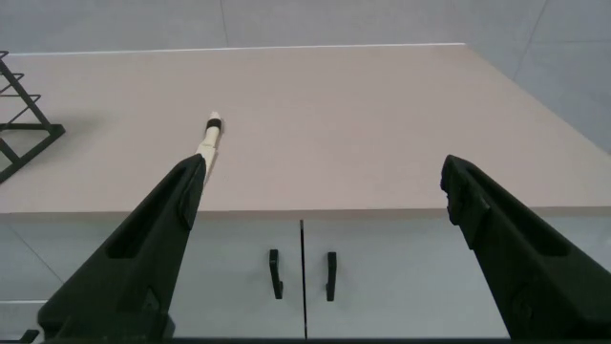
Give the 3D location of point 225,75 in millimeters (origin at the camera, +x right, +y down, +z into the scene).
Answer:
(-146, -184, 593)

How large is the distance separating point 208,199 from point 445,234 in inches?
11.26

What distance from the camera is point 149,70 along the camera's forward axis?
61.7 cm

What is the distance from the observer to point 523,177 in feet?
1.257

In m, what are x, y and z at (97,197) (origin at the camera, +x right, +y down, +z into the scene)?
(-0.239, 0.029, 0.363)

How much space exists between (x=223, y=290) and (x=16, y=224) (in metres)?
0.286

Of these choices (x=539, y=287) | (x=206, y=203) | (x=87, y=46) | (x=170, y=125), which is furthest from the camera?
(x=87, y=46)

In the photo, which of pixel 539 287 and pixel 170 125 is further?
pixel 170 125

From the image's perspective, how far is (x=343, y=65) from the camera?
0.618m

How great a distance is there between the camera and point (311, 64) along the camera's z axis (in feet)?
2.044

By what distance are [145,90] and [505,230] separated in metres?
0.598

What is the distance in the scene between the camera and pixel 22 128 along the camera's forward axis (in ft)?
1.512

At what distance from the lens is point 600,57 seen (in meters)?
0.854

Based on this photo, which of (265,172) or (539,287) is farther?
(265,172)

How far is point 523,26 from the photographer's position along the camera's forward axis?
796 mm

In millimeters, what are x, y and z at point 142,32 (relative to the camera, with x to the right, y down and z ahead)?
(-405, -352, 785)

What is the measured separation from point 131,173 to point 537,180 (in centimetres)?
50.3

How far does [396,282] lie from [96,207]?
404mm

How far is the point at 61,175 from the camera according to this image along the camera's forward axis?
39.2 cm

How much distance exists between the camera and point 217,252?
0.429 metres

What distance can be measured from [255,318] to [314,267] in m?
0.210

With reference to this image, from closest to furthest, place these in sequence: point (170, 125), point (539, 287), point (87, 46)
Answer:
point (539, 287) < point (170, 125) < point (87, 46)
